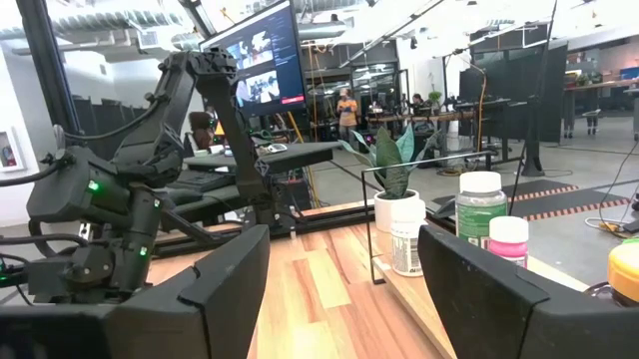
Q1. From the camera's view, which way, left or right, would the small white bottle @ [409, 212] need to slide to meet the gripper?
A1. left

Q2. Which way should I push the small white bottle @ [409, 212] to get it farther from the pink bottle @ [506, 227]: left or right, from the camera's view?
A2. left

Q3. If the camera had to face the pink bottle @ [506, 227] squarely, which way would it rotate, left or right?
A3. right

